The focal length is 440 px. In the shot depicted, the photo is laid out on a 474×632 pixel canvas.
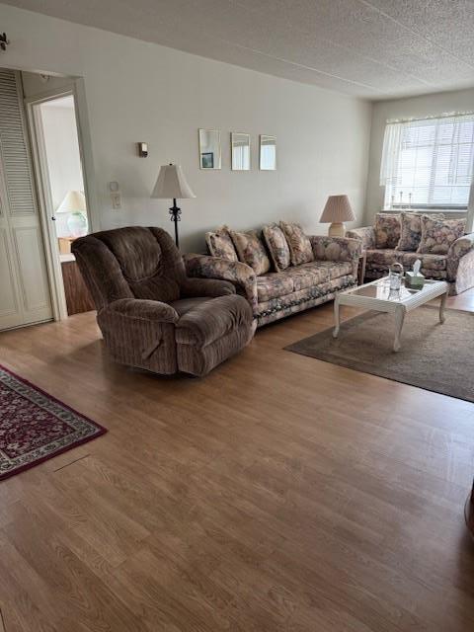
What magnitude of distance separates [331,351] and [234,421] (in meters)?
1.31

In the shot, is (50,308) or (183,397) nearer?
(183,397)

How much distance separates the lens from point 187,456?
7.35 ft

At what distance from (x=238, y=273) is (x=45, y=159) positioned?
88.6 inches

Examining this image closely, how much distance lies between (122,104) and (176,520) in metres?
3.32

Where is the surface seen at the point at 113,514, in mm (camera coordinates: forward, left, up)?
(1845, 521, -836)

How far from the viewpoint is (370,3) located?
2.97 m

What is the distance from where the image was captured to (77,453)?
7.49 feet

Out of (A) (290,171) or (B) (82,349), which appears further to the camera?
(A) (290,171)

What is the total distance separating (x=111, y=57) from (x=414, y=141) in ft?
15.3

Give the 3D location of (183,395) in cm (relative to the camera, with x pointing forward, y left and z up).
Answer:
(291, 36, -53)

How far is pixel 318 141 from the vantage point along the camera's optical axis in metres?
5.87

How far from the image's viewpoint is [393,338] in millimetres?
3814

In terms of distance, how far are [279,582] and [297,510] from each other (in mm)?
367

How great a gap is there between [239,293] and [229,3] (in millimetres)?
2066

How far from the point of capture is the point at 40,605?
145 cm

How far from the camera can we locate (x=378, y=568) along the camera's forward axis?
5.12 ft

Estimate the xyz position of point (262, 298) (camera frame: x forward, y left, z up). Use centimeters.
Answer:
(393, -23, 15)

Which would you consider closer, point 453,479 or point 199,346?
point 453,479

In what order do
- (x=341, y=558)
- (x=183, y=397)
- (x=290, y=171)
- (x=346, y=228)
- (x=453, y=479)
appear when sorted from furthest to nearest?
1. (x=346, y=228)
2. (x=290, y=171)
3. (x=183, y=397)
4. (x=453, y=479)
5. (x=341, y=558)

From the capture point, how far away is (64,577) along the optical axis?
1.55 metres

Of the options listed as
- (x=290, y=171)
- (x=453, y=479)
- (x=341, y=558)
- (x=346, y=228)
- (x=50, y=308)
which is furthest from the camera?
(x=346, y=228)

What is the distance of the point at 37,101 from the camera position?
3.96 metres
